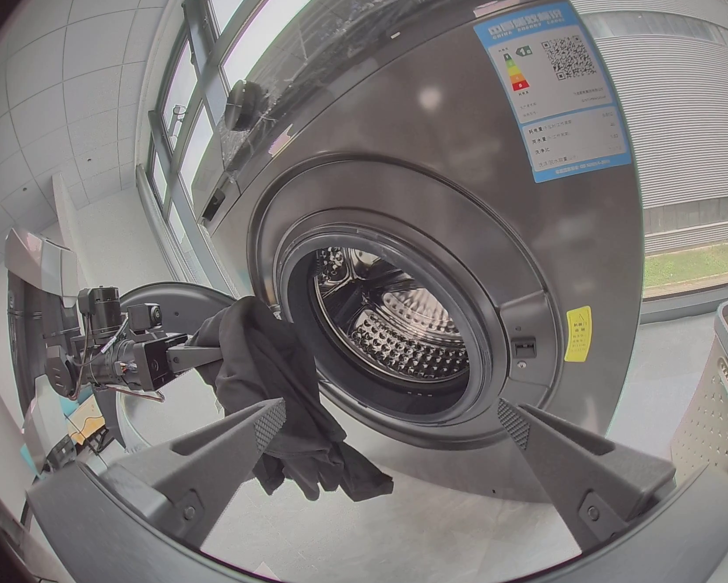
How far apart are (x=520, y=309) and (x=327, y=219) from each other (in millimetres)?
202

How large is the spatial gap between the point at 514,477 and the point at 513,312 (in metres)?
0.35

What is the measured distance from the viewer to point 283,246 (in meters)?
0.30

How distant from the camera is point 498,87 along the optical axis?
0.301 feet

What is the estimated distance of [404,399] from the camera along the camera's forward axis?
0.37m

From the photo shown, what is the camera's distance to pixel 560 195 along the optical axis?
4.07 inches

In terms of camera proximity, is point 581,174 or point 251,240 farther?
point 251,240

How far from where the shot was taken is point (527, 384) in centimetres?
18.5

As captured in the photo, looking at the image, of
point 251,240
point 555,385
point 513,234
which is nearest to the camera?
point 513,234

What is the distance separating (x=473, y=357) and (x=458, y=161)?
0.581 feet

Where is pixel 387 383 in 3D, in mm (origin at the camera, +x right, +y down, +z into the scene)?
(42, 174, 415)

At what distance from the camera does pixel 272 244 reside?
307mm

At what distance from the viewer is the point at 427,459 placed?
382mm

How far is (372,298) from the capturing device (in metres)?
0.66

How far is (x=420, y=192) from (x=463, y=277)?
7.8 centimetres

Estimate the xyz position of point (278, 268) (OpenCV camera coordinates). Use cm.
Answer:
(-12.2, -3.3, 31.8)

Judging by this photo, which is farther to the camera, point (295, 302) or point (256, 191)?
point (295, 302)

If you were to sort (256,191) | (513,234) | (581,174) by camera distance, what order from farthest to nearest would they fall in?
(256,191)
(513,234)
(581,174)

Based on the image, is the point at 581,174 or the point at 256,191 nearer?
the point at 581,174

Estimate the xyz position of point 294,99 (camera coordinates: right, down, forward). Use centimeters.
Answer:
(-6.6, -16.8, 16.1)

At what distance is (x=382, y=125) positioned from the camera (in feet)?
0.47

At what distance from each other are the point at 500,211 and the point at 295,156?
189 mm

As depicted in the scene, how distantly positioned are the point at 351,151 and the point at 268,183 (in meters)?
0.12
